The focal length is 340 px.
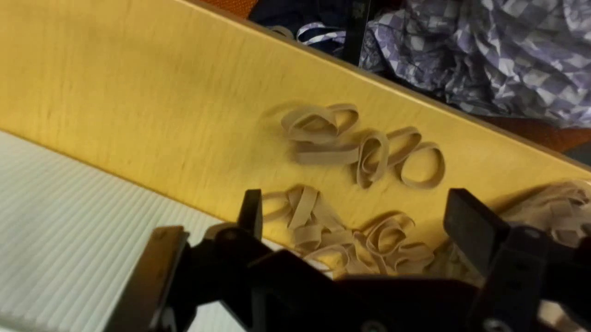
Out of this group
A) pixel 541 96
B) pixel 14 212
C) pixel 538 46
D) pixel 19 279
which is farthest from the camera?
pixel 541 96

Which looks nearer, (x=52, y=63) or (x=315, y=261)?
(x=52, y=63)

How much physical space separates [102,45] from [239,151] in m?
0.134

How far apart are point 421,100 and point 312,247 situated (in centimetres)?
17.5

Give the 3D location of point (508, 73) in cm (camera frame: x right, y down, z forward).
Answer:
(18.9, -8.2, 30.0)

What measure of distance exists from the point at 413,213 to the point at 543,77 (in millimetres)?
158

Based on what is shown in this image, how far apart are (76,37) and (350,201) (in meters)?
0.264

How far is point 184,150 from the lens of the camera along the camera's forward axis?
0.303 meters

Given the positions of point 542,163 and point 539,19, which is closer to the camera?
point 539,19

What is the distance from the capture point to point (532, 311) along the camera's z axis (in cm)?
7.4

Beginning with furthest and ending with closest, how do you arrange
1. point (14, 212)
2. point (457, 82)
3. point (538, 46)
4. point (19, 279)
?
point (457, 82), point (538, 46), point (14, 212), point (19, 279)

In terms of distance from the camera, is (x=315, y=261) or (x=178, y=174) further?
(x=315, y=261)

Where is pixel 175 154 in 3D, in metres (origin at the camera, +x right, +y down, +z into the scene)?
(-0.108, -0.010, 0.306)

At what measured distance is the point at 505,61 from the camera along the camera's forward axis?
29.9 centimetres

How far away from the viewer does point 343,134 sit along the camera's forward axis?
0.944ft

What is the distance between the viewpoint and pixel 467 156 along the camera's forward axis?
0.293 meters

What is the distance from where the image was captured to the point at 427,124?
0.922 feet

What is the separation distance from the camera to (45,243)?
0.232m

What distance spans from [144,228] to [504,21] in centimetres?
34.1

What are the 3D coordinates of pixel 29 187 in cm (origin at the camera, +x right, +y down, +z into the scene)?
(-20.6, 1.7, 26.3)

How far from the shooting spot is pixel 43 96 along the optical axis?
0.284 meters

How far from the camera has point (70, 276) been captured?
0.727 ft

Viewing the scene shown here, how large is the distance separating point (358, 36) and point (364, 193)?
0.247 m
